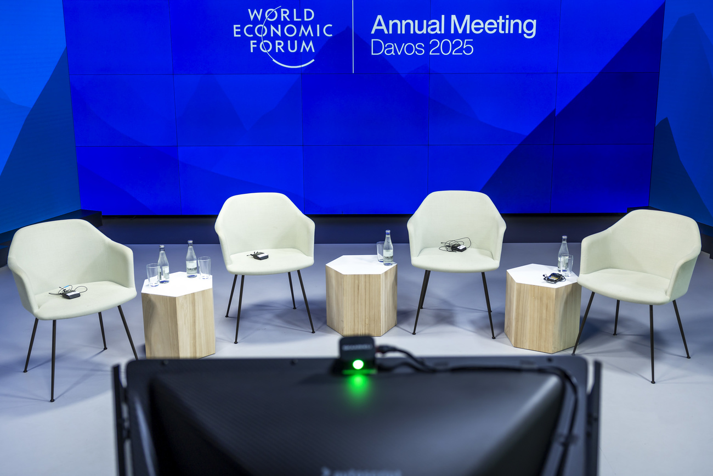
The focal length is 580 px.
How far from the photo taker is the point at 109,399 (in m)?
3.05

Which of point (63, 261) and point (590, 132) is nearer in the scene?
point (63, 261)

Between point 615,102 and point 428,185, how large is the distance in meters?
2.27

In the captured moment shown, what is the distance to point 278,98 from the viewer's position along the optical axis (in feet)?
21.1

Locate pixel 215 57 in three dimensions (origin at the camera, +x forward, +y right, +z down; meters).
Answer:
(6.32, -1.55, -1.98)

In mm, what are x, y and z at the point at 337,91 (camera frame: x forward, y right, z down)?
(6422, -211, -1628)

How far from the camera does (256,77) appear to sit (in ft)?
20.9

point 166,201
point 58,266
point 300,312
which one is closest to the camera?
point 58,266

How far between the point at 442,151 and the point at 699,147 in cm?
259

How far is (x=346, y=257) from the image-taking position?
13.9 feet

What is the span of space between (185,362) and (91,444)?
204cm

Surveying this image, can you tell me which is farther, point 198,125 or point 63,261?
point 198,125

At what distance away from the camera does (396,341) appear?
3.78 m

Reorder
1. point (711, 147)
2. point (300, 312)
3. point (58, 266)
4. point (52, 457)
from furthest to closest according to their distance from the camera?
point (711, 147)
point (300, 312)
point (58, 266)
point (52, 457)

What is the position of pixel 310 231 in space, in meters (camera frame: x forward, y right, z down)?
(4.17, -0.34, -0.04)

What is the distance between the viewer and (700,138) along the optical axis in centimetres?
580

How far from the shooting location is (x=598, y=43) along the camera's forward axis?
247 inches

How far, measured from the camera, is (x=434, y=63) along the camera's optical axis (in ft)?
20.8

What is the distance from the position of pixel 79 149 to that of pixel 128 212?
0.88 metres

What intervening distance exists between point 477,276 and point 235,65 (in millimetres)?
3528

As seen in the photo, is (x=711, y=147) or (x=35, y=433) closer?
(x=35, y=433)

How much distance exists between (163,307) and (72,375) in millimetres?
629

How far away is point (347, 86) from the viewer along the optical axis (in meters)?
6.41
